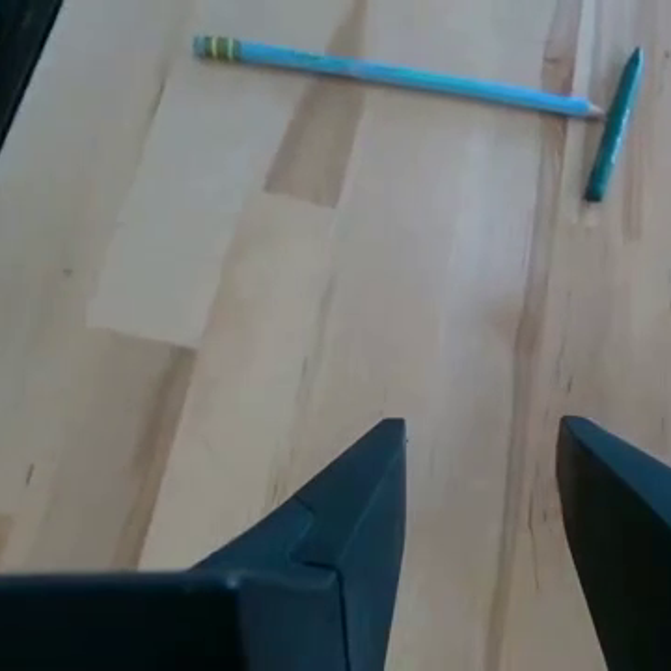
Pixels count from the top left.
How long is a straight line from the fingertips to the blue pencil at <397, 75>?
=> 0.210 metres in a straight line.
